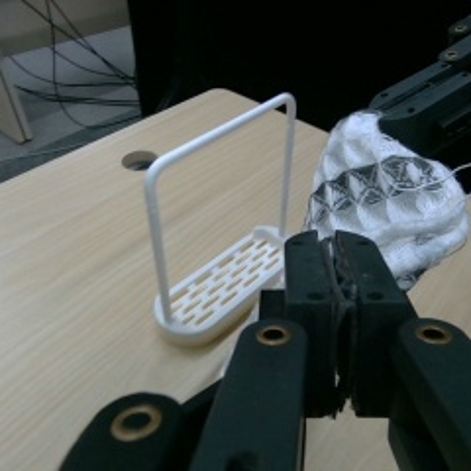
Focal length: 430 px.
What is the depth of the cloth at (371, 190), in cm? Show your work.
True span ≈ 5.9 cm
Opposite edges: (321, 160), (460, 243)
Span in pixels = sqrt((460 - 321)^2 + (243 - 160)^2) = 162 px
Depth = focal length * true span / span in pixels = 430 * 5.9 / 162 = 15.7 cm
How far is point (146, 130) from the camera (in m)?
0.642
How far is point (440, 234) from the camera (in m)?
0.140
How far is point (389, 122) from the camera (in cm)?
15.9
